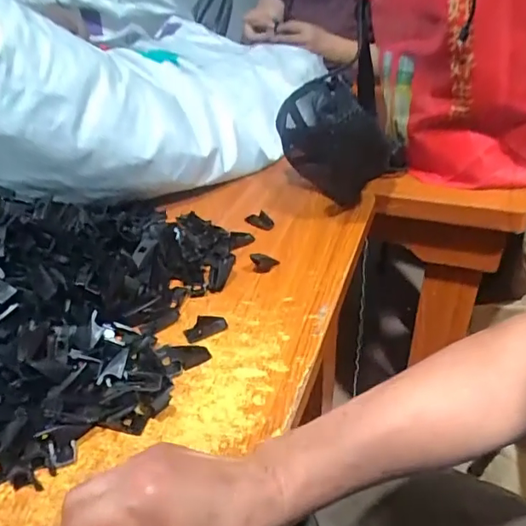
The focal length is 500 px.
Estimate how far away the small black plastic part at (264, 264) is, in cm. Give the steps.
Endpoints: (251, 261), (279, 261)
Actual size ≈ 3.0 cm
Apparent size = 279 - 251 = 28 px
Depth = focal length × actual size / apparent size = 500 × 3.0 / 28 = 53.6 cm
